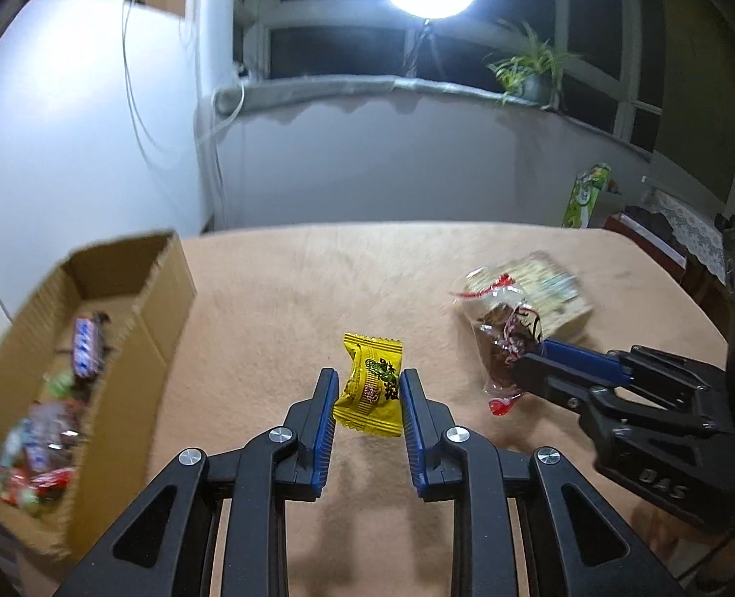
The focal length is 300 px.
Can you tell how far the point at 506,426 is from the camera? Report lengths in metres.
0.160
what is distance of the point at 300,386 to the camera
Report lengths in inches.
7.2
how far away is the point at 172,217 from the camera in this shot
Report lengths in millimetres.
483
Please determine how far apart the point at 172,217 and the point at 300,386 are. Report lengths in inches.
19.6
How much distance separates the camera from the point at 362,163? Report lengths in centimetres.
69.5
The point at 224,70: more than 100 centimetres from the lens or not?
no
